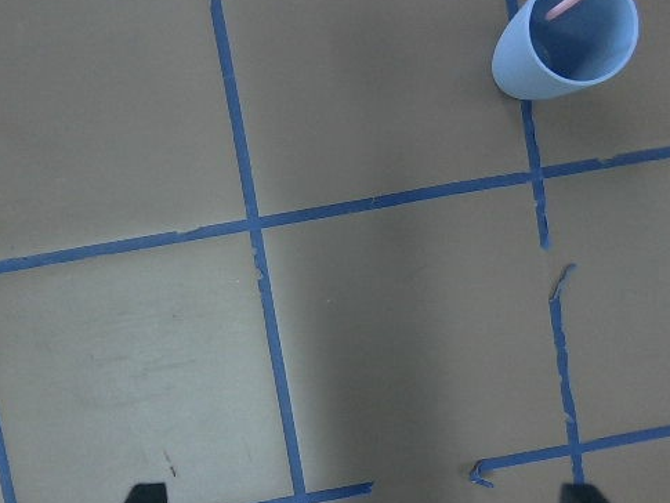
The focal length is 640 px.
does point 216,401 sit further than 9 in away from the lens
yes
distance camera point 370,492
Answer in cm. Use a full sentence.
The distance from the camera to point 370,492 is 54.2 cm.
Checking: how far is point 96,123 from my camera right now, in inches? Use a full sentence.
The depth of point 96,123 is 20.2 in.
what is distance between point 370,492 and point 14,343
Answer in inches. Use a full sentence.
Point 370,492 and point 14,343 sit about 12.7 in from each other.
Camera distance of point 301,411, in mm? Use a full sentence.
The camera is separated from point 301,411 by 535 mm.
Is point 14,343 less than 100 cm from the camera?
yes
